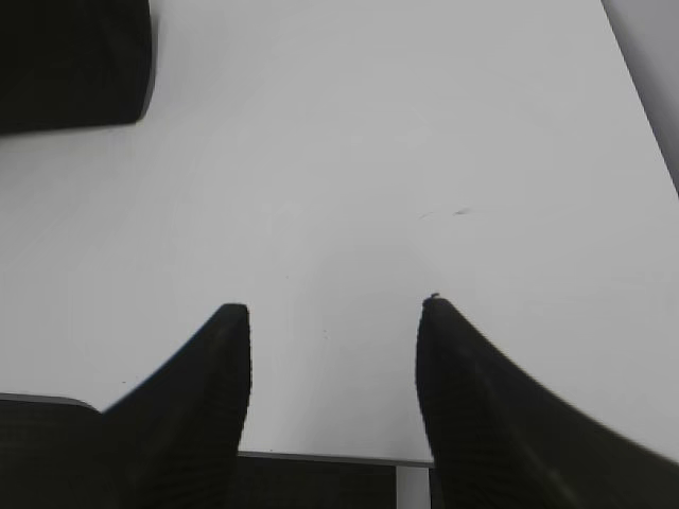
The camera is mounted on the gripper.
Operator: Can you tell if point [320, 31] is closer to the camera than point [494, 391]?
A) Yes
B) No
Robot: B) No
Operator: How far does point [566, 277] lie from the point of view of this shot?
A) 23.4 in
B) 14.2 in
Robot: B) 14.2 in
Operator: Please report the distance between the lens and point [350, 299].
A) 13.8 in
B) 23.2 in
C) 39.2 in
D) 66.2 in
Robot: A) 13.8 in
